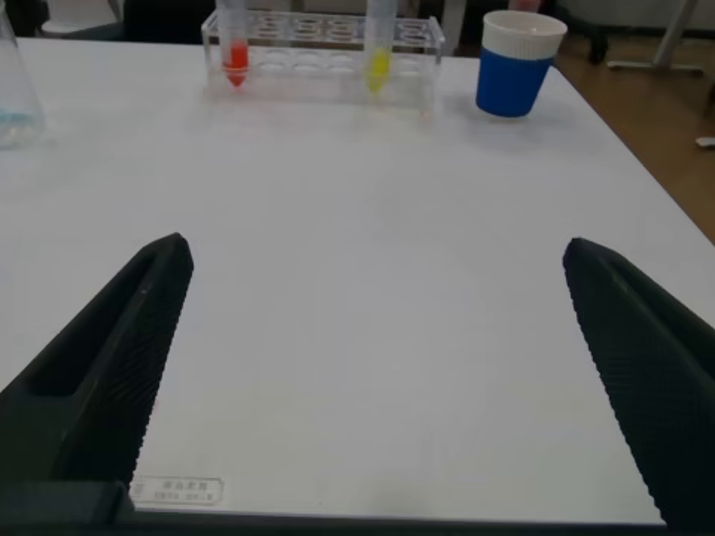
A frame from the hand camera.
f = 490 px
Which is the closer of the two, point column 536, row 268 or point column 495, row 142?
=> point column 536, row 268
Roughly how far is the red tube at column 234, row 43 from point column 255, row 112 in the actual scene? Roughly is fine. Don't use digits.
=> seventy-four millimetres
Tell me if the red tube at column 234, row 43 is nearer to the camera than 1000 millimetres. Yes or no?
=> yes
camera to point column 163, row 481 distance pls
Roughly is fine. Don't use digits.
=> two hundred fourteen millimetres
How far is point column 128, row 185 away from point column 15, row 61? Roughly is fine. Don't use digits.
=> one hundred fifty millimetres
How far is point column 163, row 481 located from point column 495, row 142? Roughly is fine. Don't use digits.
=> four hundred four millimetres
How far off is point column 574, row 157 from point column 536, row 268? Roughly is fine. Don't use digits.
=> one hundred seventy-eight millimetres
